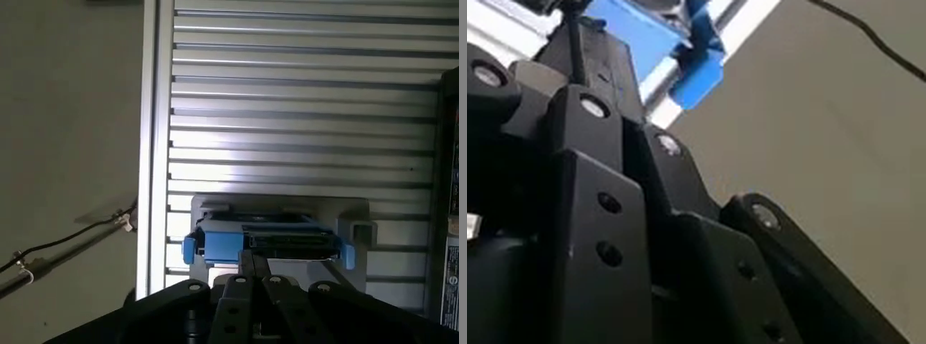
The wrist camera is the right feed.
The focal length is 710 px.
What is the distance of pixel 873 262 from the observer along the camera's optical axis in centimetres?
177.1

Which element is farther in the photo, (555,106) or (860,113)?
(860,113)

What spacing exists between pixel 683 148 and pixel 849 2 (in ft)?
4.152

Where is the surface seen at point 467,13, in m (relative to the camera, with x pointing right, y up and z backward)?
(-0.114, 0.080, -0.338)

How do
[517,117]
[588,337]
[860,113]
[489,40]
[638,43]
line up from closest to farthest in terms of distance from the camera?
[588,337], [517,117], [638,43], [489,40], [860,113]

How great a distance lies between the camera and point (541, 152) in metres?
0.102

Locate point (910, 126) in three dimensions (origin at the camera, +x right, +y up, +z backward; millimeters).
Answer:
(426, 98, -1526)

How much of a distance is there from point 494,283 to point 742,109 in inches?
53.87

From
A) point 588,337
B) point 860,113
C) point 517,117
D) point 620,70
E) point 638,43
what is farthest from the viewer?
point 860,113

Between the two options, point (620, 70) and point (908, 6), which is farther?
point (908, 6)

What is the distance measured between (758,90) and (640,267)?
4.414 feet

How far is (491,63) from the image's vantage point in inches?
4.13

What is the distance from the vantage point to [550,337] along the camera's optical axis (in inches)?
2.64

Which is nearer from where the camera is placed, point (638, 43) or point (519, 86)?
point (519, 86)

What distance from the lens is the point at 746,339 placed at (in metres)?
0.081

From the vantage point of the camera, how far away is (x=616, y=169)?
0.345 ft

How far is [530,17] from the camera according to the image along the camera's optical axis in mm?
346

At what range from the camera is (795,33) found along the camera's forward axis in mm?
1344

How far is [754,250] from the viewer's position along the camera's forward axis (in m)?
0.102

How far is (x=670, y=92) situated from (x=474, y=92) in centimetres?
10.2

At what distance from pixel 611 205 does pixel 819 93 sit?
1380 millimetres

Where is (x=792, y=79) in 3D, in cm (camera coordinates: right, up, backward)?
(18.2, 18.1, -141.0)

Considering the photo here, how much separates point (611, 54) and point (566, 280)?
0.079 m
